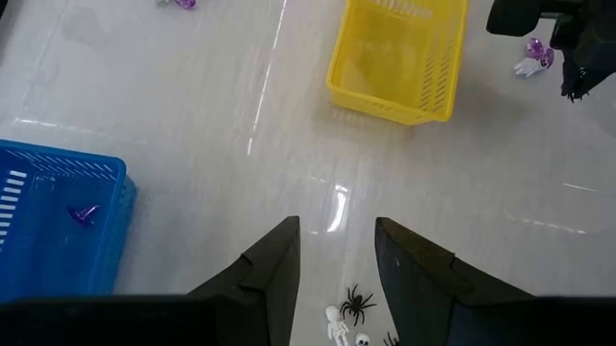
The estimated depth of the black spider at <357, 303> from the camera is 28.5 cm.
The spot at <376, 45> sits 33.5 cm from the camera.
The spot at <447, 160> sits 32.2 cm from the camera.
